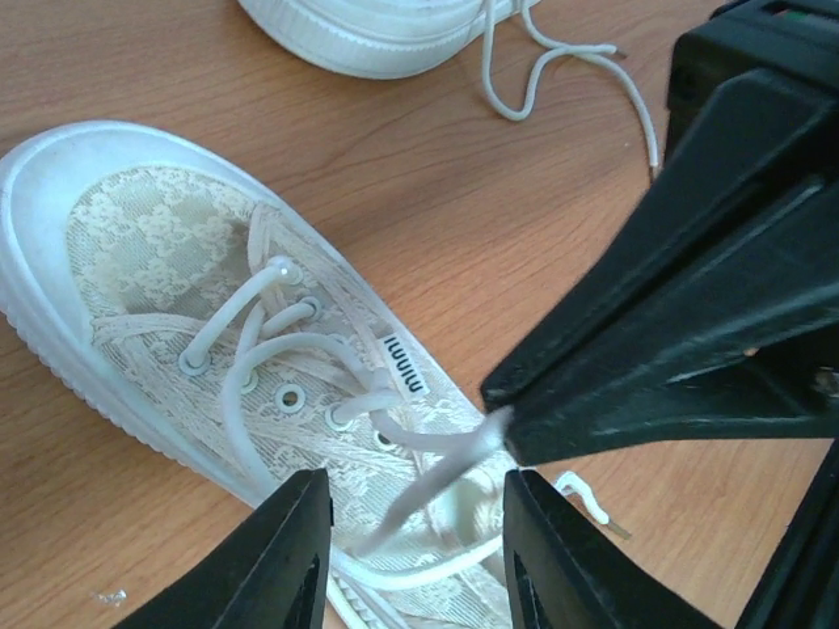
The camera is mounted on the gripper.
In this wrist-cam shot, is the shoe @ (173, 291) on the left or the right side of the fingers?
Left.
remaining gripper advance to the shoe @ (173, 291)?
3.4in.
How far do you have to raise or lower the gripper, in its own frame, to point straight at the shoe @ (173, 291)?
Up by 0.3in.
